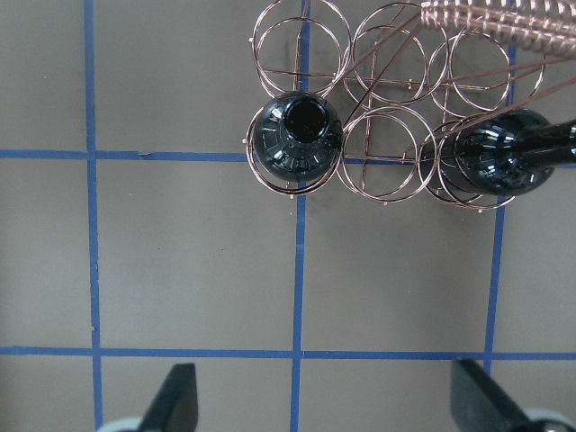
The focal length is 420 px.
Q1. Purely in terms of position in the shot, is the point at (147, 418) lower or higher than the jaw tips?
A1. lower

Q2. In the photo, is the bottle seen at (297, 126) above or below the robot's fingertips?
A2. above

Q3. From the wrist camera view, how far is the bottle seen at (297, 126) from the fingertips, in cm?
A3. 13.0

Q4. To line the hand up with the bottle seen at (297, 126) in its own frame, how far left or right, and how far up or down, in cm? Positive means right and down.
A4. [-0.8, -10.2]

